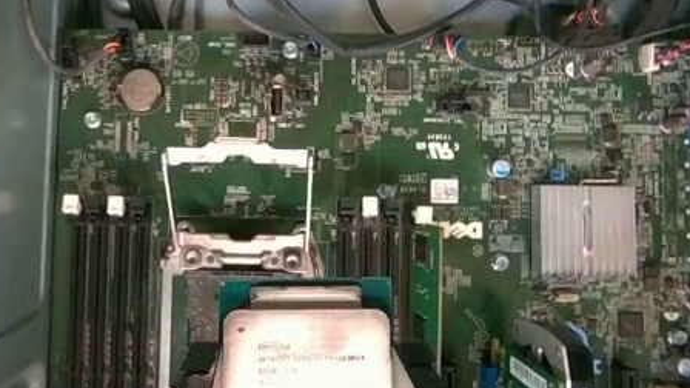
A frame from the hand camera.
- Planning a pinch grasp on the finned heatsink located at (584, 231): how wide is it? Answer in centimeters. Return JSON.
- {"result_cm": 4.6}
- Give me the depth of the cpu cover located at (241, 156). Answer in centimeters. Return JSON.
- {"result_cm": 28.8}
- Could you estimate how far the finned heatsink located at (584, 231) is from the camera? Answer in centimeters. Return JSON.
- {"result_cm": 27.7}
